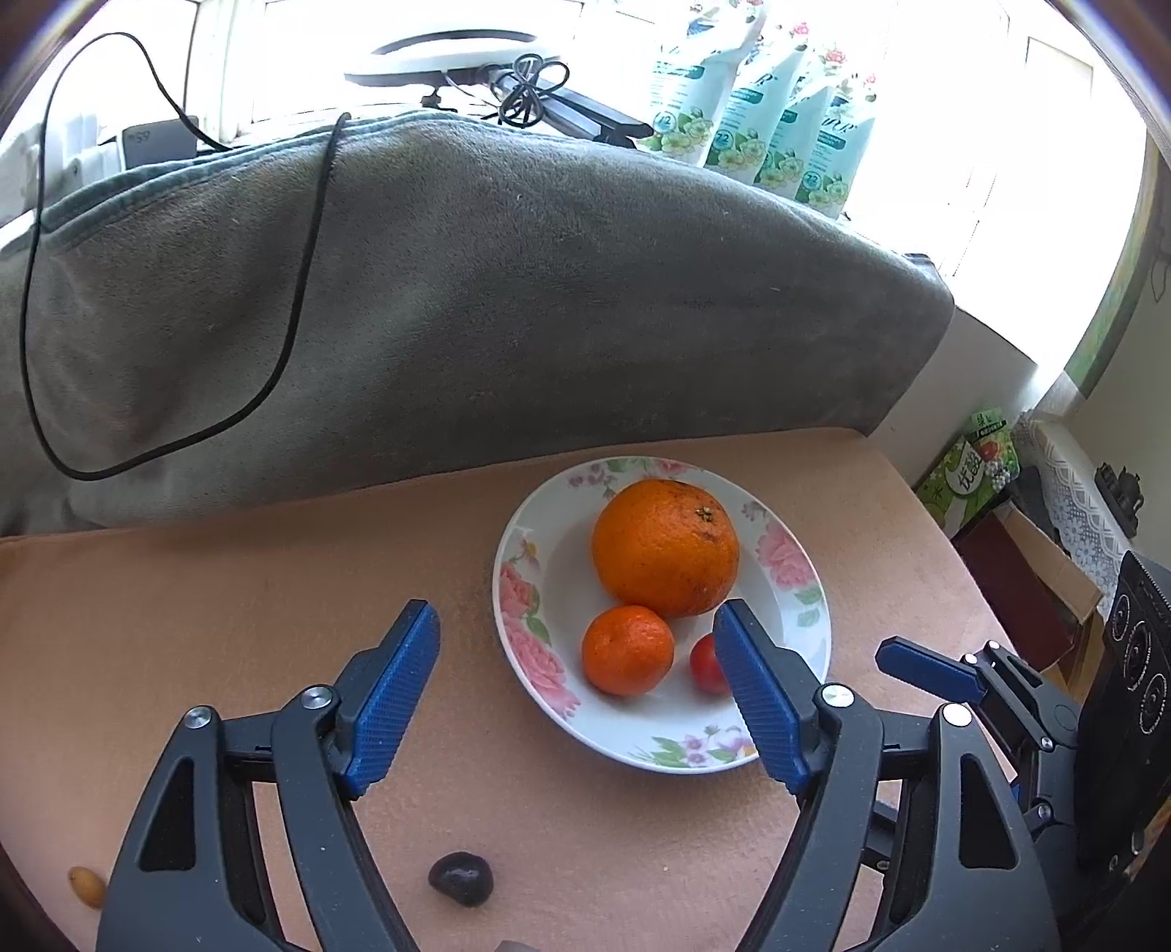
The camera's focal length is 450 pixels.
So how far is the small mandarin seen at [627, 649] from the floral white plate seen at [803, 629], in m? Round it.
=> About 0.11 m apart.
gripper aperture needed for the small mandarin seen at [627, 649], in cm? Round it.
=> Just about 4 cm.
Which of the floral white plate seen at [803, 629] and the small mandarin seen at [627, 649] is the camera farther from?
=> The floral white plate, it's more distant.
